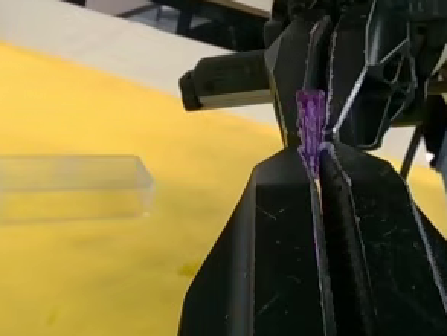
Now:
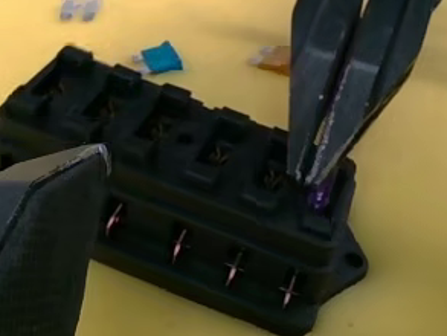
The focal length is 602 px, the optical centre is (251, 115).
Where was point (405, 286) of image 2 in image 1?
out of view
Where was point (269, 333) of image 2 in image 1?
out of view
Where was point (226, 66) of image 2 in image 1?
out of view
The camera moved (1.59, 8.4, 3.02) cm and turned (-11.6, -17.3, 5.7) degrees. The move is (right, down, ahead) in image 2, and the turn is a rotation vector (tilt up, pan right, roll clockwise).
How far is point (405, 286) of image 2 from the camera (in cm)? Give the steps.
Match in image 1: out of view, so can't triangulate
Estimated depth ~ 14.8 cm
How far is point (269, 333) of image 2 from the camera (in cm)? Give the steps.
Match in image 1: out of view, so can't triangulate
Estimated depth ~ 14.0 cm
